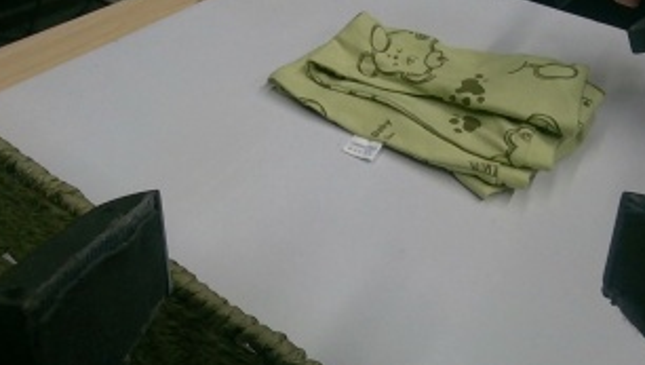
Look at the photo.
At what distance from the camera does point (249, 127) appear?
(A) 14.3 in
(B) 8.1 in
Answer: (A)
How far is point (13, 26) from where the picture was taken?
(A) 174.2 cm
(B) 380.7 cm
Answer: (A)
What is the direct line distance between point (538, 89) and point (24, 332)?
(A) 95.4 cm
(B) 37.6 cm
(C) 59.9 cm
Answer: (B)
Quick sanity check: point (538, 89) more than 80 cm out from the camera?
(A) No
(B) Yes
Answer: (A)
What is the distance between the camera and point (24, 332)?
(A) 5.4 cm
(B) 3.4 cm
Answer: (A)
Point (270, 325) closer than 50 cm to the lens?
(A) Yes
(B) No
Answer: (A)
